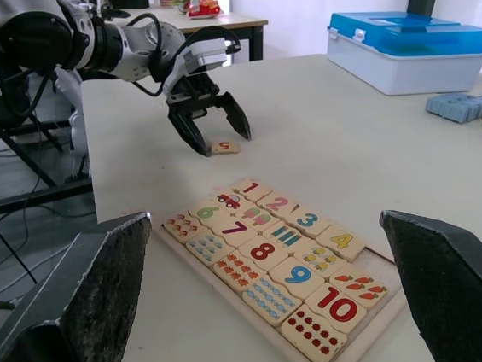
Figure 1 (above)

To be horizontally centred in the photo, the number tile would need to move left.
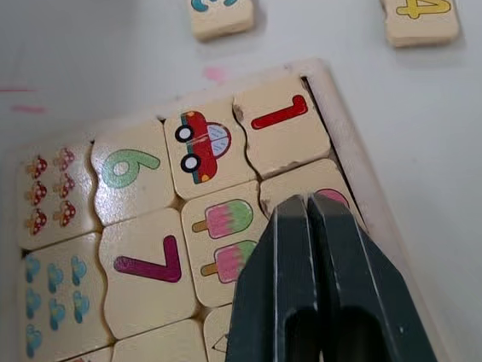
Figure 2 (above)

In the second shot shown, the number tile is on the left.
